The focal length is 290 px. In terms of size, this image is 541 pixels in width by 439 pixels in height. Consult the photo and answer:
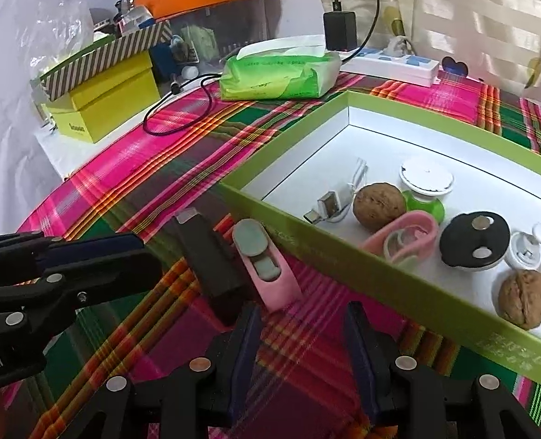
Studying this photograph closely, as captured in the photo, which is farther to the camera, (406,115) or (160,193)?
(160,193)

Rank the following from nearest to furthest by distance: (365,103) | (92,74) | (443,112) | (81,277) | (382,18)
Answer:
1. (81,277)
2. (365,103)
3. (443,112)
4. (92,74)
5. (382,18)

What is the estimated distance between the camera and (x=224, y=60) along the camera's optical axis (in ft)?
1.562

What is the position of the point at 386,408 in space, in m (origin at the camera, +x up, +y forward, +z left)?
(-0.050, 0.059, -0.030)

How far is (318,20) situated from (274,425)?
1.982ft

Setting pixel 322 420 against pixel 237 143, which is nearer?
pixel 322 420

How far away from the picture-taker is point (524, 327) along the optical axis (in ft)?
0.268

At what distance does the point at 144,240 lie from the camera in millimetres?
189

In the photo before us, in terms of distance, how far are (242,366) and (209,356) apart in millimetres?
12

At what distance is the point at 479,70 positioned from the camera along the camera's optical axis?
1.025 feet

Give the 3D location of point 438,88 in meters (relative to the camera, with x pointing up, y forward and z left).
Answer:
(0.182, 0.305, -0.219)

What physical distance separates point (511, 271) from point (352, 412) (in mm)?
115

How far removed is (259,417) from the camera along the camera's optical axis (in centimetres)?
10.0

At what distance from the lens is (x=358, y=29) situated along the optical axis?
40.5cm

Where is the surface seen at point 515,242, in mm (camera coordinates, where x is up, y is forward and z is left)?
(-10, 114, -135)

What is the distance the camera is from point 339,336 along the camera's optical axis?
0.393 feet

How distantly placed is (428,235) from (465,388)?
0.083 m

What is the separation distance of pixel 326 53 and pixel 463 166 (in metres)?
0.207

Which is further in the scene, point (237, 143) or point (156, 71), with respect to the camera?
point (156, 71)

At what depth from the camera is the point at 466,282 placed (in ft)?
0.393

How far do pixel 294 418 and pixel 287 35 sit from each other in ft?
2.106

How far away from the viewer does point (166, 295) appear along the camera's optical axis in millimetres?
153

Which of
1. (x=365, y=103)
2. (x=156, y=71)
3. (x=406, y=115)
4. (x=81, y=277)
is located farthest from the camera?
(x=156, y=71)
